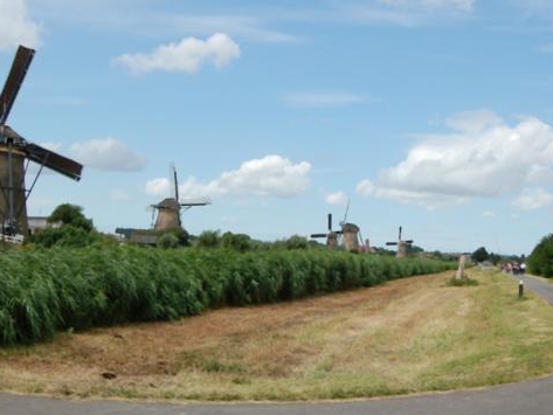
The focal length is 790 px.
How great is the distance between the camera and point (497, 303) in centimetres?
3202

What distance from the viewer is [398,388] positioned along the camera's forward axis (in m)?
11.1

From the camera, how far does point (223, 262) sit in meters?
30.0

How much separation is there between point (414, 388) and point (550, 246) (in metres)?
60.2

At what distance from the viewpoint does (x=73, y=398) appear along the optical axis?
31.7ft

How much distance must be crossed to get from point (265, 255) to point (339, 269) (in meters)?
13.1

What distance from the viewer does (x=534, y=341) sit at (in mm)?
16832

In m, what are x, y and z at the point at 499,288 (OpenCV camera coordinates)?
(12.65, 4.57, 44.67)

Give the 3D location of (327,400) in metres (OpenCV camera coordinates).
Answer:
(0.67, 2.52, 10.31)

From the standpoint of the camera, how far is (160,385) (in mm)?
11817

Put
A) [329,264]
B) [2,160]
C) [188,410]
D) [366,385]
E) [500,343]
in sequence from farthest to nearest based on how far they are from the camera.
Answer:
[2,160]
[329,264]
[500,343]
[366,385]
[188,410]

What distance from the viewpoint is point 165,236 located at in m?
70.1

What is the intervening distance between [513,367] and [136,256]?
12366 mm

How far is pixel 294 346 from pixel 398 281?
49.9 meters

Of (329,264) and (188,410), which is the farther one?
(329,264)

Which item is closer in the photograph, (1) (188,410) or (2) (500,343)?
(1) (188,410)

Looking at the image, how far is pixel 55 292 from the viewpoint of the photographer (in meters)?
17.1

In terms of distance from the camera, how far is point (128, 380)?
1270cm

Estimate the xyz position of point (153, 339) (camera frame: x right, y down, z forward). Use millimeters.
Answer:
(-2947, 3172, 18883)

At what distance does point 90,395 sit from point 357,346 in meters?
10.0

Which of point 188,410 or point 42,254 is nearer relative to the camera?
point 188,410

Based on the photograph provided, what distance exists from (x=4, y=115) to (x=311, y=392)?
2008 inches

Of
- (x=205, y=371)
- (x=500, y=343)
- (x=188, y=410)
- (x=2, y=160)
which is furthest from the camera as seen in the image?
(x=2, y=160)
